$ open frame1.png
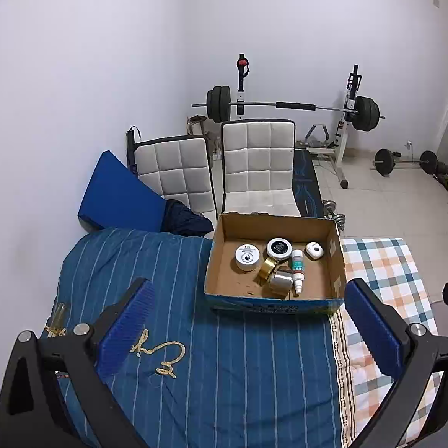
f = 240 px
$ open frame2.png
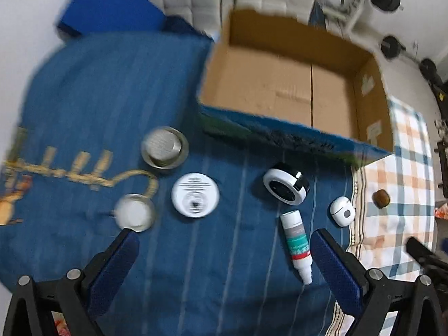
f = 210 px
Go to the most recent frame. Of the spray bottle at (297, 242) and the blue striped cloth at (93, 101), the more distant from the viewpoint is the blue striped cloth.
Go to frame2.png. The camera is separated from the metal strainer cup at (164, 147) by 0.302 metres.
